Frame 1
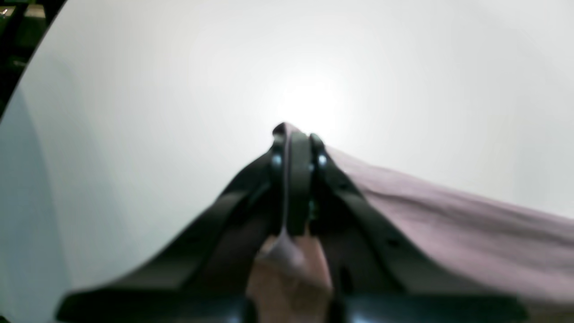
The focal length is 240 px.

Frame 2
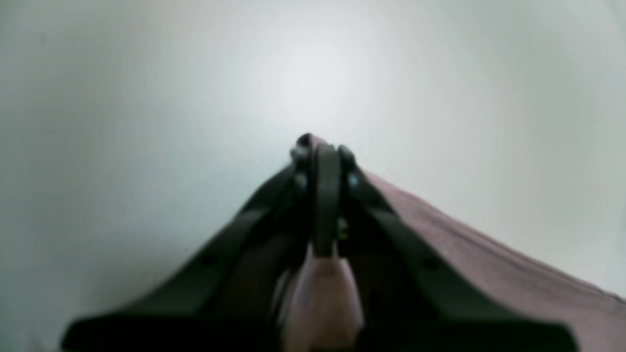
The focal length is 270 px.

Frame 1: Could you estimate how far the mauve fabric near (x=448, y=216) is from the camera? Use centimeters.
18.6cm or so.

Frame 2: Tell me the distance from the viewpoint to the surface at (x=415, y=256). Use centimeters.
About 6.4cm.

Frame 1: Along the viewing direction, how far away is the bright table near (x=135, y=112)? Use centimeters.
Maybe 21.9cm.

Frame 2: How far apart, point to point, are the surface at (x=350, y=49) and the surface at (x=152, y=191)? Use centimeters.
It comes to 11.5cm.

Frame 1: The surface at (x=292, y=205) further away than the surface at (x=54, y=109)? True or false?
false

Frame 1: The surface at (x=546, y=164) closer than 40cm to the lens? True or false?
true

